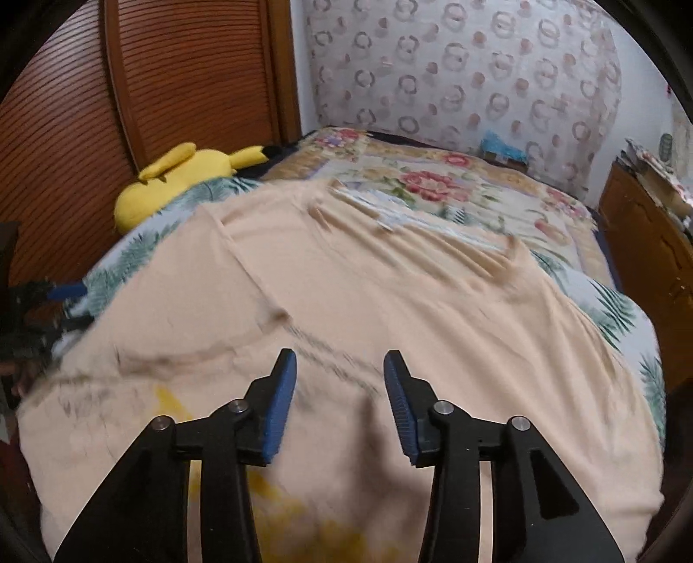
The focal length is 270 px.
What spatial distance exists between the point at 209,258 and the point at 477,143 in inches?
74.23

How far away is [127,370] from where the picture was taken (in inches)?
5.89

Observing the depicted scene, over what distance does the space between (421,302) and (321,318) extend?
0.231ft

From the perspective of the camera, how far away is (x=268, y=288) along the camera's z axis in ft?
0.649

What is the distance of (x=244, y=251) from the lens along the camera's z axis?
229 millimetres

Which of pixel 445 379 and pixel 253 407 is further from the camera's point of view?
pixel 445 379

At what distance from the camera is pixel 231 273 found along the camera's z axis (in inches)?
8.23

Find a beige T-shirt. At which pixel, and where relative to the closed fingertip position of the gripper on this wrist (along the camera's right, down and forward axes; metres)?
(390, 303), offset (0.034, -0.026, 0.054)

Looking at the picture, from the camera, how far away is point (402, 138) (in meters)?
1.161

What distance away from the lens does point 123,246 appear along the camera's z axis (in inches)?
10.62

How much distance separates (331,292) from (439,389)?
100 millimetres

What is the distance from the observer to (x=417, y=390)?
0.287 feet

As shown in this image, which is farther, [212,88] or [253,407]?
[212,88]

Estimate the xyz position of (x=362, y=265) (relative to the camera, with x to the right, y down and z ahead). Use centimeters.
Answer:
(1.9, -1.7, 21.0)

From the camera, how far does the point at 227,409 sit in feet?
0.239

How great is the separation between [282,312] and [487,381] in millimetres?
144

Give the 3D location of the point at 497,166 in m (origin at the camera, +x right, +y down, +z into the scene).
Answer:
(0.722, -0.549, 0.974)

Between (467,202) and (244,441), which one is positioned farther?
(467,202)
